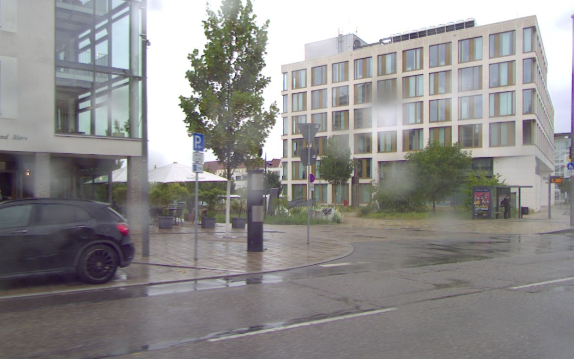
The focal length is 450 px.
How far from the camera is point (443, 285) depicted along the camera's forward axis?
26.4 ft

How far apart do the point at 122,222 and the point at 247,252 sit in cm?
428

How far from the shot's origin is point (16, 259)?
693cm

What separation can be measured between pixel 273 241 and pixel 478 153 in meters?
47.3

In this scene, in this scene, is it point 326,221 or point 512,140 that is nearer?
point 326,221

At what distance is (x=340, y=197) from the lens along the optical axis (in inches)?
2527

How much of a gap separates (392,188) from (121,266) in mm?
36533

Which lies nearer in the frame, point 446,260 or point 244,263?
point 244,263

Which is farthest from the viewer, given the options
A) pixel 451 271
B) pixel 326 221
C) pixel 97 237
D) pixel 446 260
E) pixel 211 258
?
pixel 326 221

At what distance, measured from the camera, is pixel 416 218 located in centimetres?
3068

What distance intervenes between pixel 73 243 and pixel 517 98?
55315 millimetres

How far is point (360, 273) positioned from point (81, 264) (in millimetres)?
5304

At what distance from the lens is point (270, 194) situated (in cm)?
3442

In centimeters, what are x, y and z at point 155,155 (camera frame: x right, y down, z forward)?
(-315, -57, 1053)

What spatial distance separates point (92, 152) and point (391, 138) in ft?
158

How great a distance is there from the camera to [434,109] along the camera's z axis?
191 feet

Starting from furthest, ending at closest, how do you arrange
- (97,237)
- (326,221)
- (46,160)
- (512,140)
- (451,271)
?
(512,140), (326,221), (46,160), (451,271), (97,237)

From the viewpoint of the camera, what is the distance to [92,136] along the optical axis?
55.6 ft

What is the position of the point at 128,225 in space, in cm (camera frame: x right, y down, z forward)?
(-289, 80, 795)

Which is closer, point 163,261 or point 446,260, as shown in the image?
point 163,261

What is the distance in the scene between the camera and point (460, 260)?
454 inches

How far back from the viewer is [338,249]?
1263cm

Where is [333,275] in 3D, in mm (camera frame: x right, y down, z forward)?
(885, 1792, 8879)
